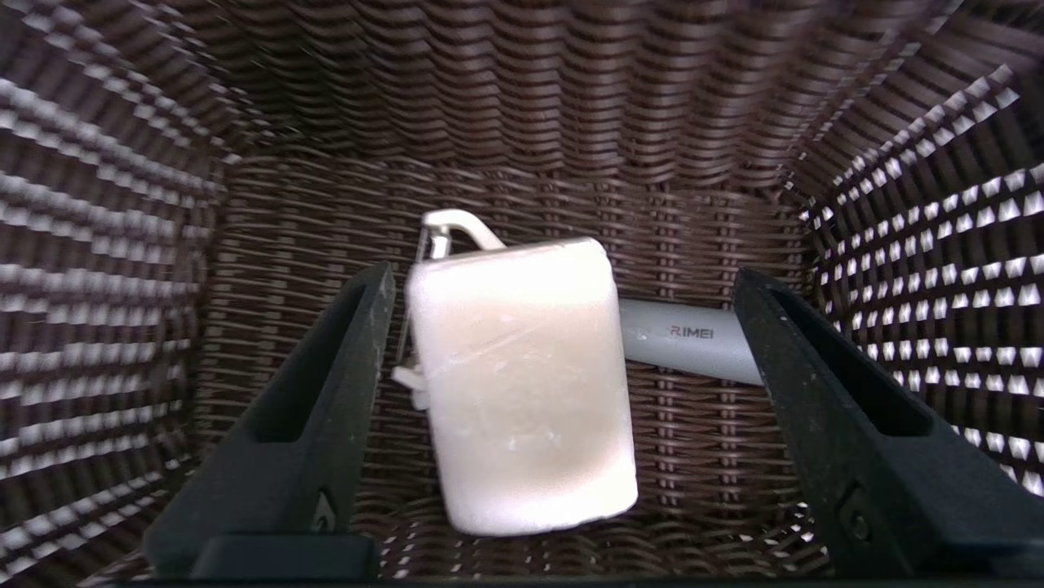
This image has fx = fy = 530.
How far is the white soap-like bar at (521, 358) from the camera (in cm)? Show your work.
Real size ≈ 8.7 cm
Opposite edges: (505, 249), (547, 530)
Apparent size = √((547 - 505)² + (530 - 249)²) = 284 px
Depth = focal length · real size / apparent size = 530 · 8.7 / 284 = 16.2 cm
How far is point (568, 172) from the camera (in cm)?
21.4
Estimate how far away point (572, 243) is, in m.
0.161
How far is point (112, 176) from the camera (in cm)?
17.1
